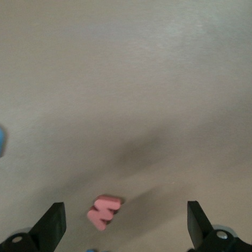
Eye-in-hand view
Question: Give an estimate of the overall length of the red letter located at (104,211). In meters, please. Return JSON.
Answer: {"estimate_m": 0.035}

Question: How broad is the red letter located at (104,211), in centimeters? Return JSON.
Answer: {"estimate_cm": 2.4}

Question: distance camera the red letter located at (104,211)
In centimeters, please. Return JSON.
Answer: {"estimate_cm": 20.7}

